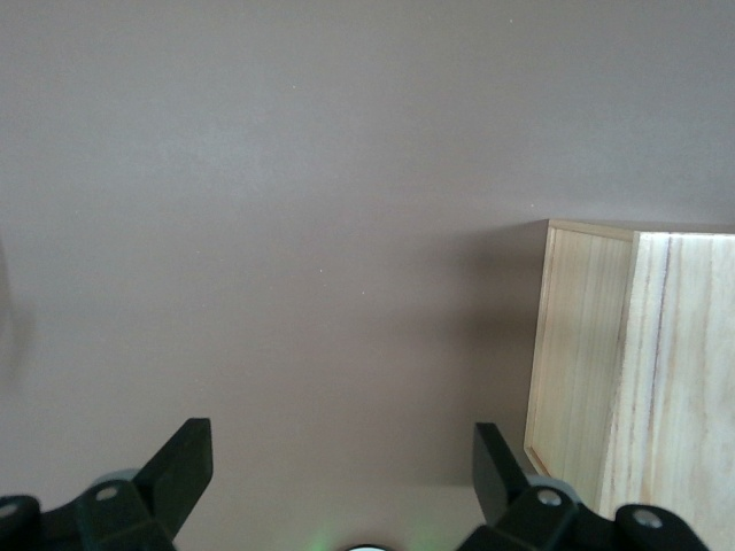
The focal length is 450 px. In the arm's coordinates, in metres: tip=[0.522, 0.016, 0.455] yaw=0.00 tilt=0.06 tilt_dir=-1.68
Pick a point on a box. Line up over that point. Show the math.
Box: at (642, 379)
Spot straight below the gripper: (365, 277)
Offset right in the image: about 0.268 m
Offset up in the image: about -0.076 m
Image right, in the arm's axes = (cos(yaw), sin(yaw)) = (cos(0.00), sin(0.00)) = (1.000, 0.000)
Image up, in the arm's axes = (-sin(yaw), cos(yaw)) = (0.000, 1.000)
Move = offset right * image right + offset up * image up = 0.268 * (1.000, 0.000) + (-0.076) * (0.000, 1.000) = (0.268, -0.076) m
New position = tip + move = (0.522, 0.016) + (0.268, -0.076) = (0.790, -0.060) m
Distance to move = sqrt(0.268^2 + (-0.076)^2) = 0.279 m
Lined up already (within 0.02 m)? 0.279 >= 0.02, so no
